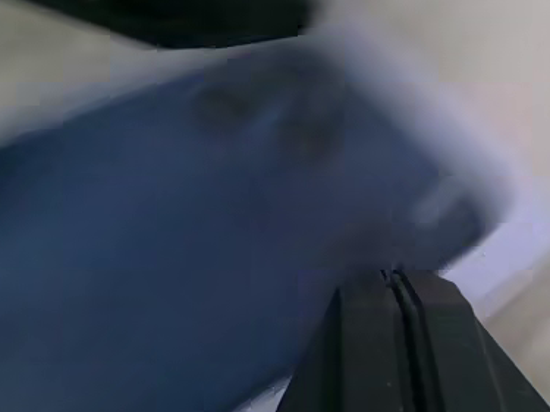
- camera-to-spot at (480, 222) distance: 11.4 centimeters
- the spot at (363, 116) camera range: 13.1 centimeters
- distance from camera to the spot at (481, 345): 6.7 centimeters
